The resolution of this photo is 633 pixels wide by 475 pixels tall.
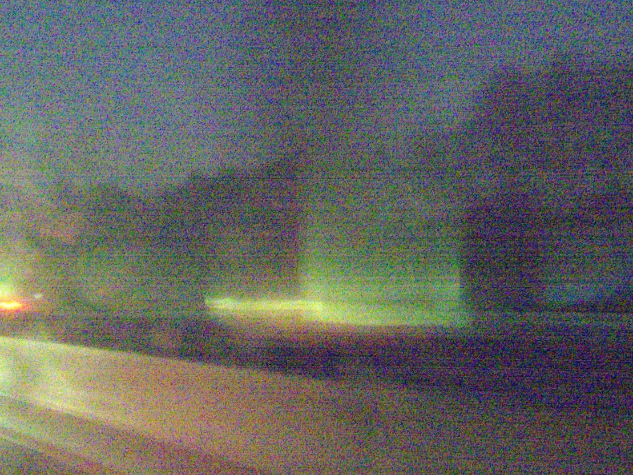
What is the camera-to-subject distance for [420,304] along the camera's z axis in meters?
30.0

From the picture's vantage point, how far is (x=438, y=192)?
3389cm

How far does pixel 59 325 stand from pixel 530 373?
25.4 feet

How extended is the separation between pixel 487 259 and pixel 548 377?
25.4m

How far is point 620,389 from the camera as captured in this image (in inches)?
162

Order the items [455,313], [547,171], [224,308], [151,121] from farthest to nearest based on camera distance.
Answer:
[224,308], [547,171], [455,313], [151,121]

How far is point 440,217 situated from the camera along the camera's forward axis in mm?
29509

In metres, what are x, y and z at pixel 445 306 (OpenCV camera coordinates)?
(6.51, 3.43, 29.13)

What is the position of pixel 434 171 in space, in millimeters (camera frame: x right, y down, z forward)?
(6829, -3693, 33998)

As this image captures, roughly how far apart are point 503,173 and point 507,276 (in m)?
4.95

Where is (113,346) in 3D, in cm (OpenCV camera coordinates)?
(-304, 159, 826)

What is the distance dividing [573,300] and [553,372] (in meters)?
24.7

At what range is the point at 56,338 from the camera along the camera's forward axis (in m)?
9.31

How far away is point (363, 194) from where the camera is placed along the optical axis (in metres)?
4.36

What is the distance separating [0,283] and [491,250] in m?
29.7

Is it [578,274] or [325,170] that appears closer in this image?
[325,170]

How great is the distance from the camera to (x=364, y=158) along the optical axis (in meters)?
4.44

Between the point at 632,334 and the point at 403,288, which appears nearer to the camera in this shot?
the point at 632,334

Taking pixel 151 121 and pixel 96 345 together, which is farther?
pixel 96 345

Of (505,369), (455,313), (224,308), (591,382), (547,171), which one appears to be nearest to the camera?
(591,382)

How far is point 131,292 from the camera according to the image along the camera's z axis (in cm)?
4675

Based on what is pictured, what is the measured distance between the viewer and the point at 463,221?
29.4 meters

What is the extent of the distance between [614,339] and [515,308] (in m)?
25.1
